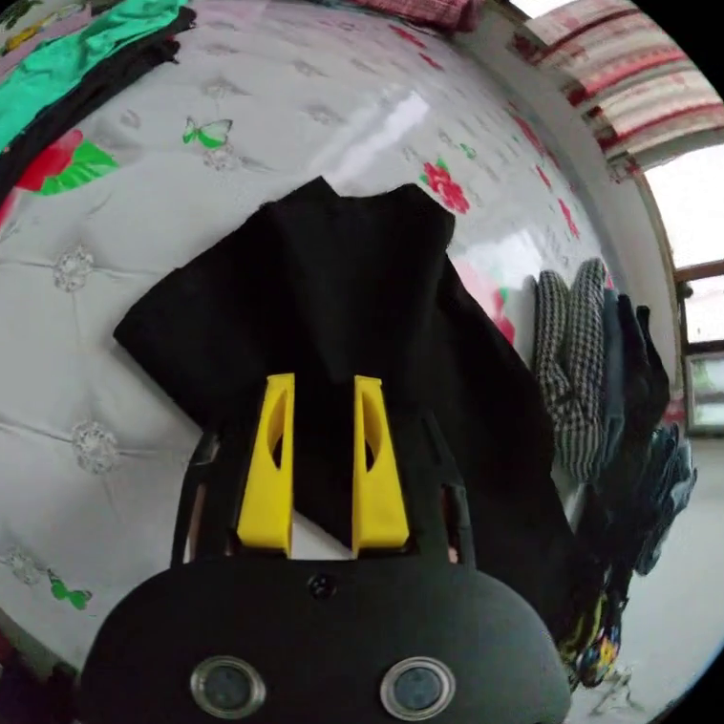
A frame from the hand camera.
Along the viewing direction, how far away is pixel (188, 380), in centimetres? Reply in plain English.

The camera sees pixel (188, 380) at a depth of 13.7 centimetres.

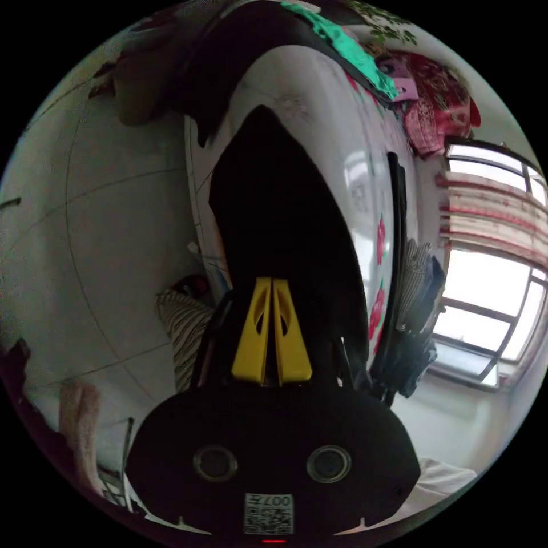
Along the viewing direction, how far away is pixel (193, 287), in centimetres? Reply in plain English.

The camera sees pixel (193, 287) at a depth of 71.3 centimetres.

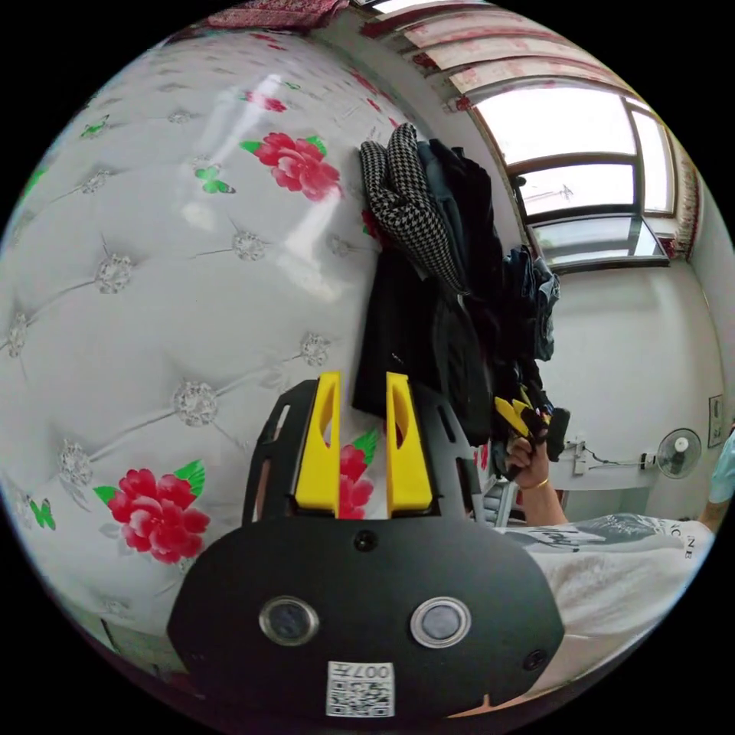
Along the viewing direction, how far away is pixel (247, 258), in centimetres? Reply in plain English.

The camera sees pixel (247, 258) at a depth of 15.8 centimetres.

